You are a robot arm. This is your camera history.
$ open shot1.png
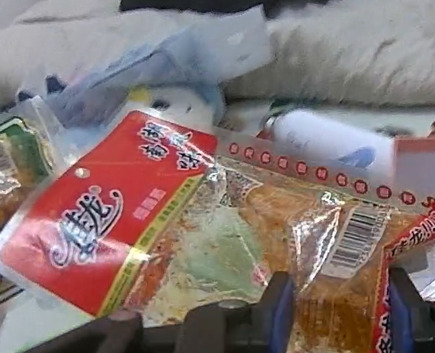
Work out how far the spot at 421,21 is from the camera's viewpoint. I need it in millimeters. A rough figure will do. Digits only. 622
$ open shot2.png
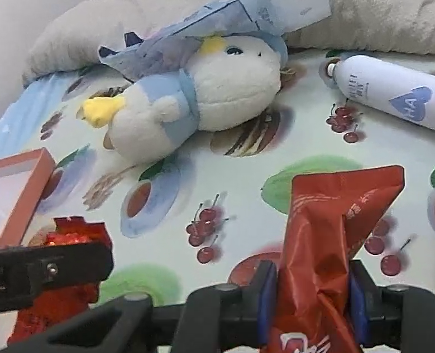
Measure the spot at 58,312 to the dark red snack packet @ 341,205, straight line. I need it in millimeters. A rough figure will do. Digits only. 146
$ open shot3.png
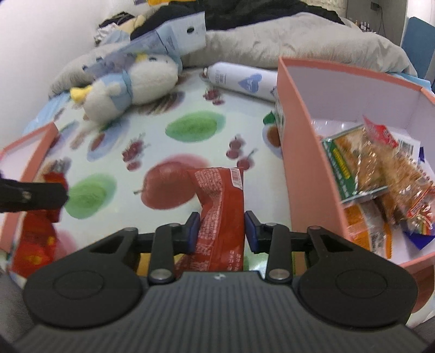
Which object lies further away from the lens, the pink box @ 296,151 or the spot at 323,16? spot at 323,16
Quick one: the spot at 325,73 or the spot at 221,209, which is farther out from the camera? spot at 325,73
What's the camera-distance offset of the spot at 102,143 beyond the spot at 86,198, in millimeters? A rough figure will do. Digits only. 88
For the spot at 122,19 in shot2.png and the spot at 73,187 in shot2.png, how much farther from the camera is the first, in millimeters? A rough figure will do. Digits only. 191
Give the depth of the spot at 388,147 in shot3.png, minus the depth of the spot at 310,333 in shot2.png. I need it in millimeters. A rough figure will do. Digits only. 114
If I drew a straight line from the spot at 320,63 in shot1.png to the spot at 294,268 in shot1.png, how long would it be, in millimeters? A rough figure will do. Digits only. 499
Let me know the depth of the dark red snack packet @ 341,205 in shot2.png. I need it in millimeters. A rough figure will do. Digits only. 147
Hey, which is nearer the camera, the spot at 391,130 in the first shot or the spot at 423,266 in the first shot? spot at 423,266 in the first shot
